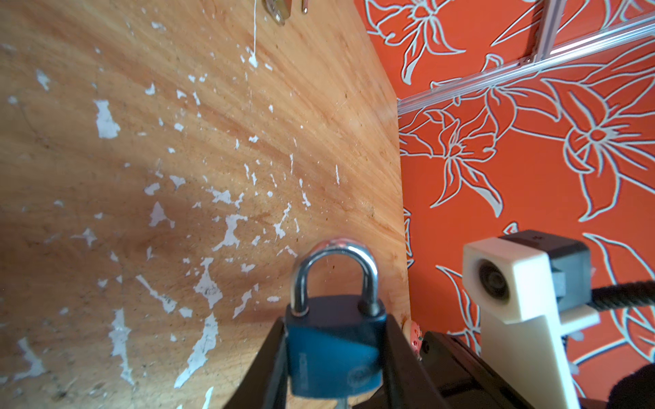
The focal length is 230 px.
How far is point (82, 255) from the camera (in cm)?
11.1
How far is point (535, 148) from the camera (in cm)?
60.4
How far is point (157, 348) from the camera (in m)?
0.131
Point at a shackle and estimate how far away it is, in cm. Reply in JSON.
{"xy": [337, 246], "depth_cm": 7.5}
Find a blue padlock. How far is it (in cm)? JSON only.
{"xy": [335, 326], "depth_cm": 7.9}
